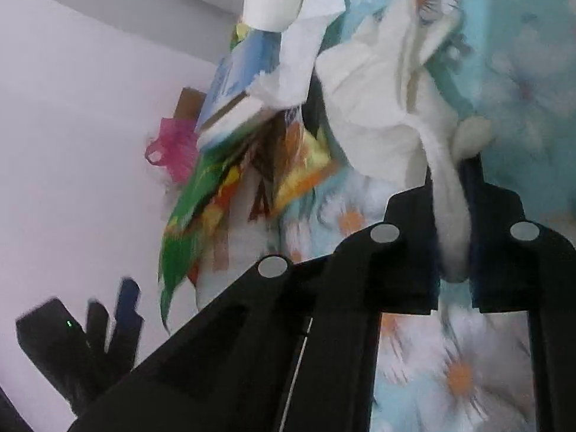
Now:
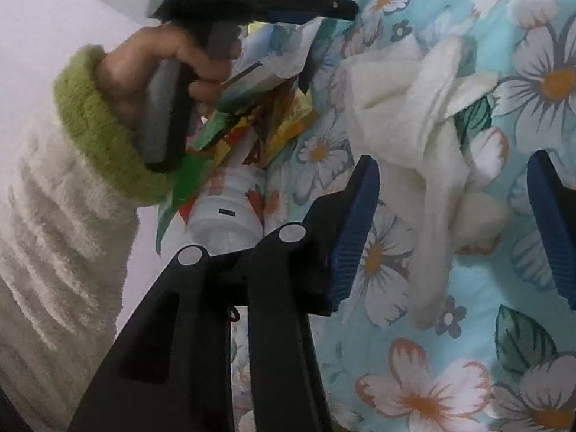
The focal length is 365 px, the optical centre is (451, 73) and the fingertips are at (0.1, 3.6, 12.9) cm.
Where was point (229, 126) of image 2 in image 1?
[216, 185]
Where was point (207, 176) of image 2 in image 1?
[204, 246]
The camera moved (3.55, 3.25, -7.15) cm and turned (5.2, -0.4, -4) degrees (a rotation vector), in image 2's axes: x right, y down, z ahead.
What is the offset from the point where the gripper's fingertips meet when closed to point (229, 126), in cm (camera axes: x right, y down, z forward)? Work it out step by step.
Same point in image 1: (216, 185)
Lens distortion: large, but it has little effect on this depth
With the camera's turn undone = (216, 185) rotated by (-5.2, 0.4, 4) degrees = (204, 204)
Disparity in y = 204 - 126 = 78 px
Pixels from centre = 204 - 73 = 131 px
Depth = (focal length * move down - pixels from centre * move ahead) / disparity = (365 * 3.25 - 131 * (-7.15)) / 78 = (1186.25 - (-936.65)) / 78 = 2122.9 / 78 = 27.2 cm
Right of the camera: about -19.3 cm
Down from the camera: about 4.6 cm
From the fingertips = (right, down, depth) - fingertips = (-19.3, 4.6, 27.2) - (0.1, 3.6, 12.9) = (-19.4, 1.0, 14.3) cm
Is that point where the fingertips would close? no
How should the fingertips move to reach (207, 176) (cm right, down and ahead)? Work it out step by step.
Same point in image 1: (204, 246)
Lens distortion: too large to triangulate
Depth by eye: about 23.8 cm
Right of the camera: about -19.7 cm
Down from the camera: about 8.3 cm
From the fingertips = (right, down, depth) - fingertips = (-19.7, 8.3, 23.8) - (0.1, 3.6, 12.9) = (-19.8, 4.7, 10.9) cm
Is that point where the fingertips would close? no
